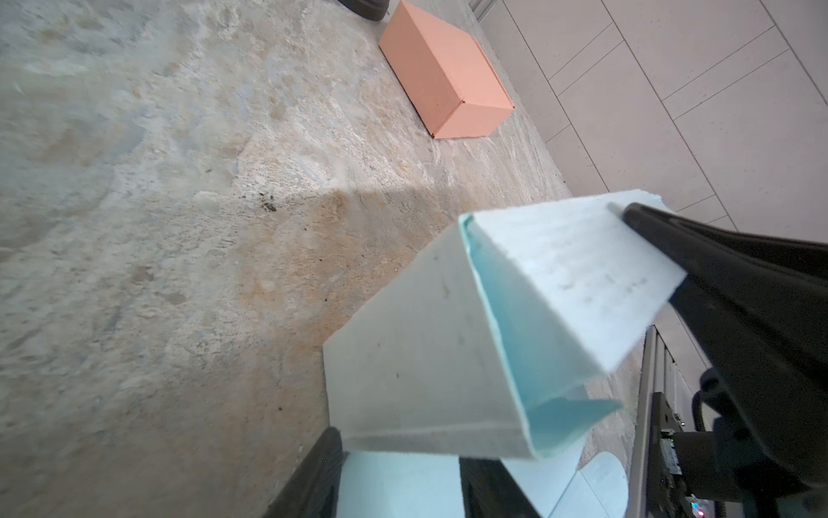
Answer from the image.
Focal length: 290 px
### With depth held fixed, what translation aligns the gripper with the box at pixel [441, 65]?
4.1 cm to the right and 12.8 cm up

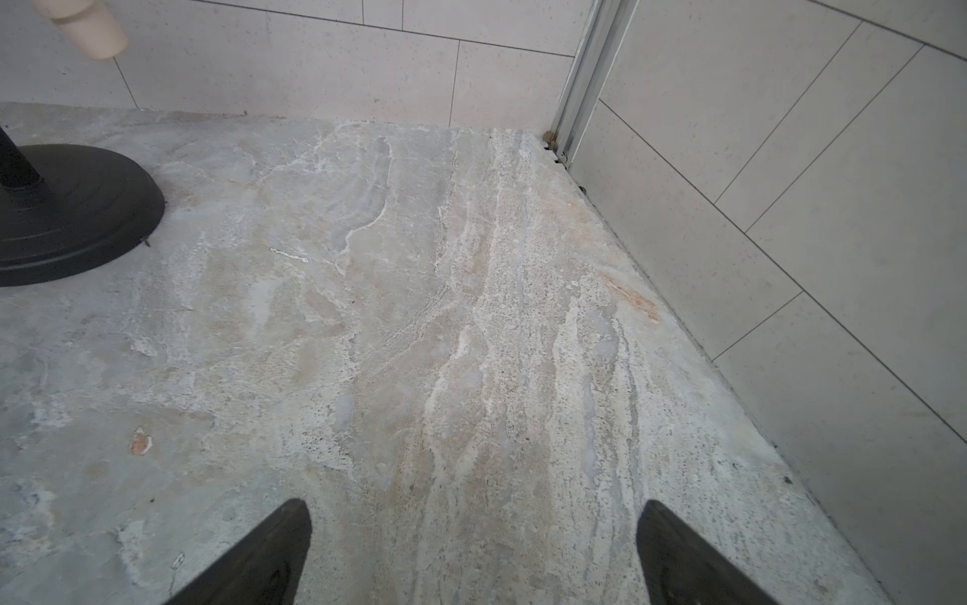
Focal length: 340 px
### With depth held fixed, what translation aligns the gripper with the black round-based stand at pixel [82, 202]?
23.2 cm to the left and 5.8 cm up

